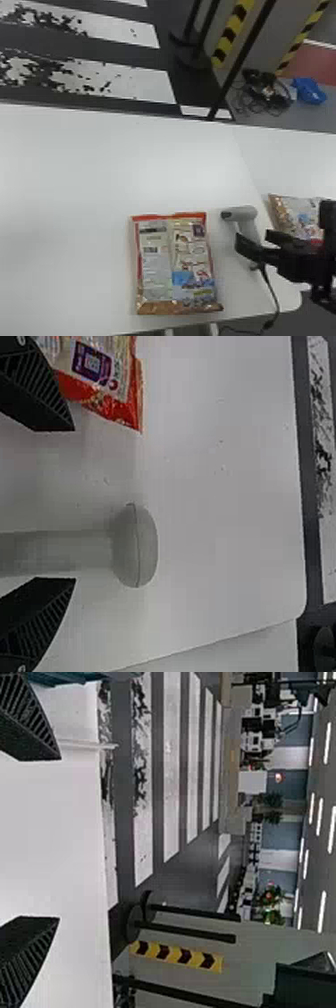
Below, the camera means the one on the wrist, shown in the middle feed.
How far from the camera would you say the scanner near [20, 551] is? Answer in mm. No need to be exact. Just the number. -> 244
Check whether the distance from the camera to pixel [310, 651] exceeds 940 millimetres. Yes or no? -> yes
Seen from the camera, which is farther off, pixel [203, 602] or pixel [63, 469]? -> pixel [203, 602]
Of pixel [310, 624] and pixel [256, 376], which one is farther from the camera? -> pixel [310, 624]
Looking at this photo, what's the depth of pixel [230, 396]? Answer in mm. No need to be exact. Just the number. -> 436
